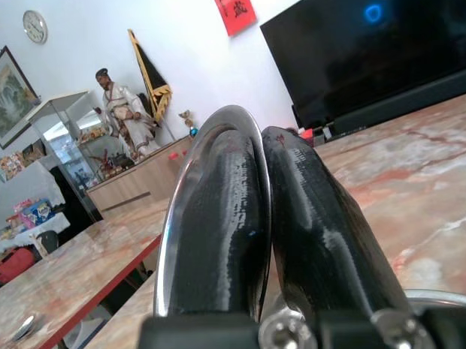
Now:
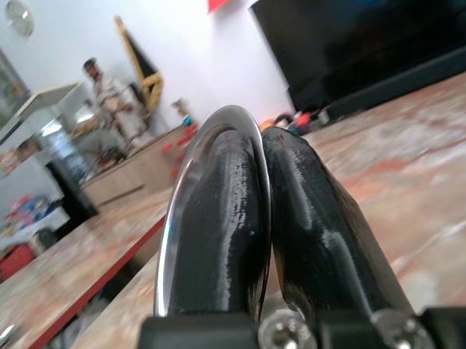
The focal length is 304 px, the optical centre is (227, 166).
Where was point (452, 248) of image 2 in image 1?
[452, 239]
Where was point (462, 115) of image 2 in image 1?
[460, 132]
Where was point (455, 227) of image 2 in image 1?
[456, 223]
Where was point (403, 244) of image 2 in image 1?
[410, 238]
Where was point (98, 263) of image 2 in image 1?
[112, 261]
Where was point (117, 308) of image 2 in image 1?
[140, 298]
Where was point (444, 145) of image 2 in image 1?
[444, 157]
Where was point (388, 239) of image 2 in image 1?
[397, 234]
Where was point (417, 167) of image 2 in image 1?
[420, 176]
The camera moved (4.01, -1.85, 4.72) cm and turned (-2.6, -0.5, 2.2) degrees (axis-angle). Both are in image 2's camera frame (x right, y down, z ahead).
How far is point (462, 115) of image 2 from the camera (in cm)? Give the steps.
Match in image 1: (460, 132)
Lens distortion: small
Without the rotation = (460, 132) rotated by (2.6, 0.5, -2.2) degrees = (464, 109)
Disparity in y = 109 - 115 = -6 px, too small to triangulate
Depth ≈ 47.3 cm
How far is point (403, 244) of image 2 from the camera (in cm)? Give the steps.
Match in image 1: (410, 238)
Lens distortion: small
Without the rotation = (410, 238) rotated by (2.6, 0.5, -2.2) degrees = (414, 217)
Disparity in y = 217 - 244 = -27 px
Pixels from centre = 217 - 166 = 51 px
Depth = (focal length · move down - pixels from centre · move ahead) / disparity = (304 · (-1.85) - 51 · 4.72) / (-27) = (-562.4 - 240.72) / (-27) = -803.12 / (-27) = 29.7 cm
